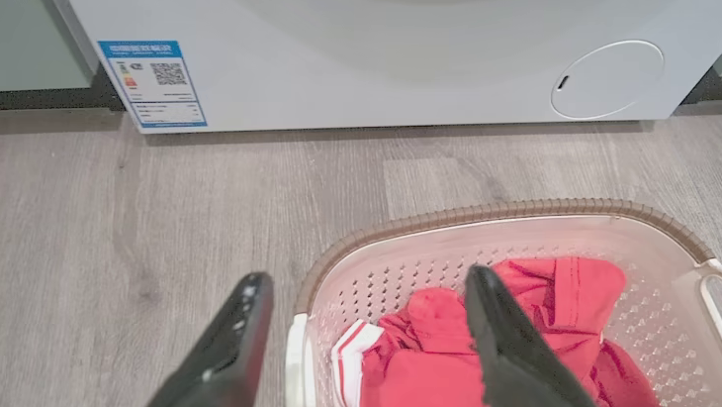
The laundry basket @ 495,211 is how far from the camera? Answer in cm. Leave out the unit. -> 34.0
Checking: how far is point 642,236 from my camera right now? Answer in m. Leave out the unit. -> 0.355
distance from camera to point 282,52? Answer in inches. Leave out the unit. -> 17.7
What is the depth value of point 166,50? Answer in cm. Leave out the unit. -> 43.8
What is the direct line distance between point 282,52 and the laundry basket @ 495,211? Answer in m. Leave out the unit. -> 0.244
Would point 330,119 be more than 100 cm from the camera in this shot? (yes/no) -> No.
